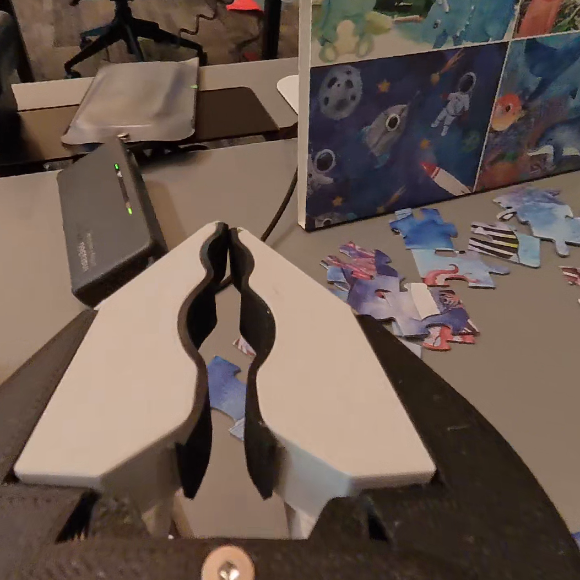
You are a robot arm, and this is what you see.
the upright picture box @ (474, 12) camera range ... 0.289 metres
point (120, 186) minus point (18, 419) depth ... 0.211 metres
excess range of point (54, 178) relative to point (266, 459) ... 0.258 metres
depth of point (288, 275) ... 0.109 metres
Euclidean distance point (288, 275) to the upright picture box @ (474, 12) ... 0.274 metres
